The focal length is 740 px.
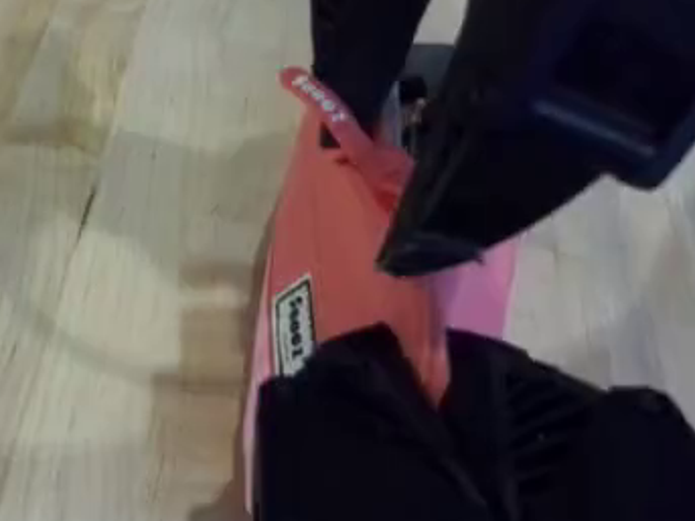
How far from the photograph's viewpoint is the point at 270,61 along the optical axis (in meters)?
0.39

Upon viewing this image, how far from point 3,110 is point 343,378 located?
0.855ft

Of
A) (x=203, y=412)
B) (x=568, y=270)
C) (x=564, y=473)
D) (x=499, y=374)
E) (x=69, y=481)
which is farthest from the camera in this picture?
(x=568, y=270)

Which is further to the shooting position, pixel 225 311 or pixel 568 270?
pixel 568 270

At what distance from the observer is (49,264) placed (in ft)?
0.94

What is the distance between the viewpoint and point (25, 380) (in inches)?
10.06

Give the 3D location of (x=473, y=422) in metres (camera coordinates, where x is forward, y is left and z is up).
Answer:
(0.134, -0.022, -0.029)

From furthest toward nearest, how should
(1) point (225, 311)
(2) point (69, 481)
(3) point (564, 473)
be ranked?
1. (1) point (225, 311)
2. (2) point (69, 481)
3. (3) point (564, 473)

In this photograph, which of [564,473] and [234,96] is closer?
[564,473]

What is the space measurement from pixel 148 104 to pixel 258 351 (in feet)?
0.52

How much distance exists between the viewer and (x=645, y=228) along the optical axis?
1.239 ft

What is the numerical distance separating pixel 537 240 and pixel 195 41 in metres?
0.20

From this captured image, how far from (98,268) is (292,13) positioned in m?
0.20

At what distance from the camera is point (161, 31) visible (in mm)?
381

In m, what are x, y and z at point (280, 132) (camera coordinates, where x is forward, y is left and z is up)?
(0.358, 0.033, 0.061)

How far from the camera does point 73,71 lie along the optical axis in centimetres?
35.0

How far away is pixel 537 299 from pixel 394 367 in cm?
20.4

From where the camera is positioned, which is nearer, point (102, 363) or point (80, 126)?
point (102, 363)

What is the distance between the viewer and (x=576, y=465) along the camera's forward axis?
0.403 feet

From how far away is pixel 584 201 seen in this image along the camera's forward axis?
1.244 ft

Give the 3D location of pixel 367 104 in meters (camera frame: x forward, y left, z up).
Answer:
(0.226, -0.005, 0.046)

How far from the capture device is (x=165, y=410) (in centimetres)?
26.3

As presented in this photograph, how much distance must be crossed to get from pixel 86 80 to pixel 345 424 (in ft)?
0.92
